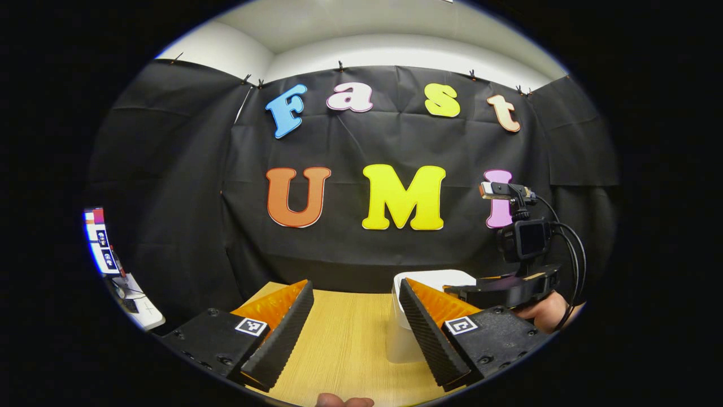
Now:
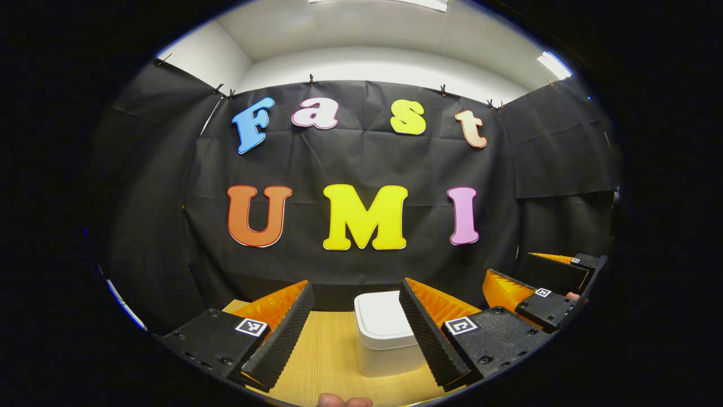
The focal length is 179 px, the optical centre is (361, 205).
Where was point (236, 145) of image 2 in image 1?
[273, 130]
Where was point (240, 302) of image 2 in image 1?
[275, 282]
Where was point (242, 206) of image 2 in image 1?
[281, 188]
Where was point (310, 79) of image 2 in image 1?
[340, 65]
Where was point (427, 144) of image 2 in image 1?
[463, 126]
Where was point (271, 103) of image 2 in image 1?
[304, 89]
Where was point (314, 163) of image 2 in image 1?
[353, 144]
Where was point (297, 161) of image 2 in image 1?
[335, 144]
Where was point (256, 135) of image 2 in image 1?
[292, 120]
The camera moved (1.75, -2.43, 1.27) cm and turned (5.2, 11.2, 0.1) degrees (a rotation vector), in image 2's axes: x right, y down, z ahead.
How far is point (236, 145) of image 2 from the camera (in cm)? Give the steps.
In image 1: (273, 130)
Lens distortion: too large to triangulate
Depth by eye ≈ 60.1 cm
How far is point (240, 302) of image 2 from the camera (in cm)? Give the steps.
In image 1: (275, 282)
Lens distortion: too large to triangulate
Depth by eye ≈ 53.2 cm
